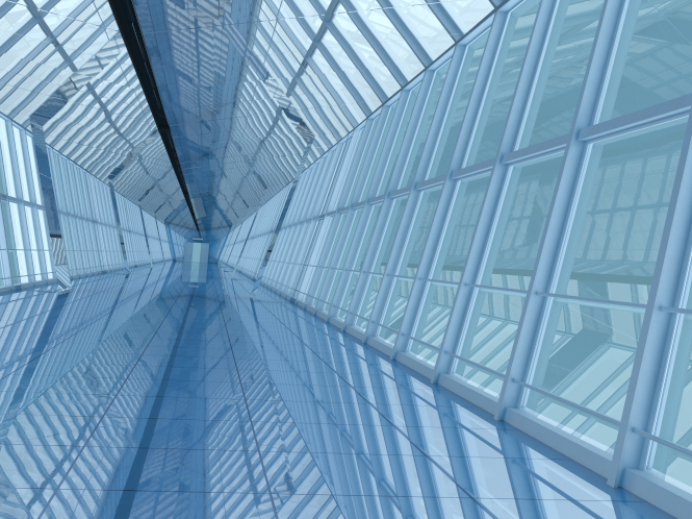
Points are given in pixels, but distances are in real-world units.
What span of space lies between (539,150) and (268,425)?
11.8ft

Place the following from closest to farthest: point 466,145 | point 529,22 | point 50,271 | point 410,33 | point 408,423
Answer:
1. point 408,423
2. point 466,145
3. point 410,33
4. point 50,271
5. point 529,22

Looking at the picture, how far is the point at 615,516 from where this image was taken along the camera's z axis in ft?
15.6

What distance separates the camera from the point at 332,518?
441cm

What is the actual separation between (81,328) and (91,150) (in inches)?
666

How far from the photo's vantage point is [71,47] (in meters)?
11.8

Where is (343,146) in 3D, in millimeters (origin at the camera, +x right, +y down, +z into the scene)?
(-52, -2971, 23815)

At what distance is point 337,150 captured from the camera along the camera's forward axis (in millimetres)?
23781

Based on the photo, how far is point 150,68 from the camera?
12781 millimetres

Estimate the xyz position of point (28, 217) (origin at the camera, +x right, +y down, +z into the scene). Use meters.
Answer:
(-7.97, -1.05, 22.61)

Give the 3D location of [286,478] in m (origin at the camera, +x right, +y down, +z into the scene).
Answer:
(-0.31, 1.09, 5.09)

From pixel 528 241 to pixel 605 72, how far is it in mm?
20437

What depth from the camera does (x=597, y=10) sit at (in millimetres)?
35107

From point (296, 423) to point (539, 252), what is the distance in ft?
7.69

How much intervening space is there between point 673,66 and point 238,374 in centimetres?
3262

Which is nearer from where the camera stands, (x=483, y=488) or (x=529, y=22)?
(x=483, y=488)

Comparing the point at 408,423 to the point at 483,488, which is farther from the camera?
the point at 408,423

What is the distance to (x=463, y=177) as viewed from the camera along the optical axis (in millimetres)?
11071

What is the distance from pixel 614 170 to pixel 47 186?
64.8ft

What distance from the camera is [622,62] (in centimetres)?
3483

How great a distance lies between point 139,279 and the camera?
34.9 m

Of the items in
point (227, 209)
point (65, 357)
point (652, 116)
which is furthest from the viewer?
point (227, 209)

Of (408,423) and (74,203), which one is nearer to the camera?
(408,423)
